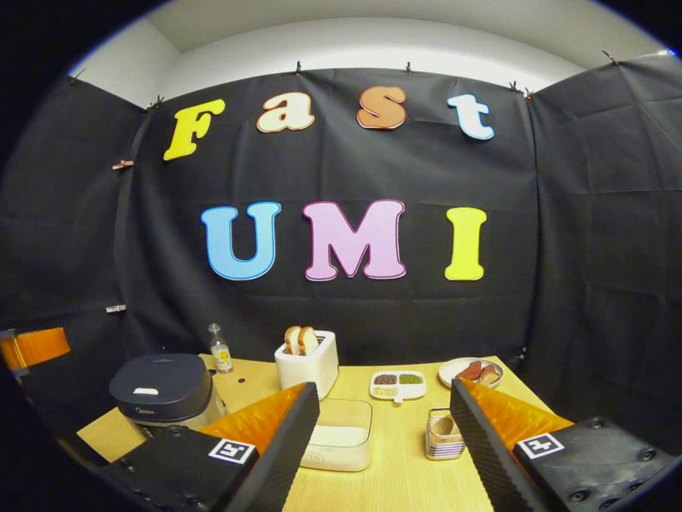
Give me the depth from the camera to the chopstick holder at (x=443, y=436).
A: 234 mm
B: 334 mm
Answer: B
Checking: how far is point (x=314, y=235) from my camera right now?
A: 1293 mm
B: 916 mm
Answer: B
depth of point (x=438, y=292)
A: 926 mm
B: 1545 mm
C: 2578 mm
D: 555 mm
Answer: A
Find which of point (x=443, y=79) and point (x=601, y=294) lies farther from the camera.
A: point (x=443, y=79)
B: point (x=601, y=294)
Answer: A
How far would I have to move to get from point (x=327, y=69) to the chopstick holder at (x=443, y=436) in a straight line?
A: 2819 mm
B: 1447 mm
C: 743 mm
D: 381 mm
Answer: B
